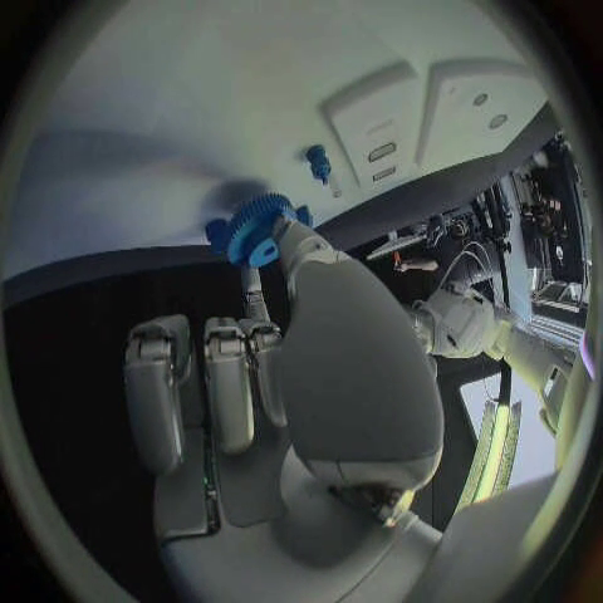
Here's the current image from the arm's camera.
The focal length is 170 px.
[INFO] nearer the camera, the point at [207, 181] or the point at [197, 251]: point at [207, 181]
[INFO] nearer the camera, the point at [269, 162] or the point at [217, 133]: point at [217, 133]
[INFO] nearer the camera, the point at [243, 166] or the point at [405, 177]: point at [243, 166]
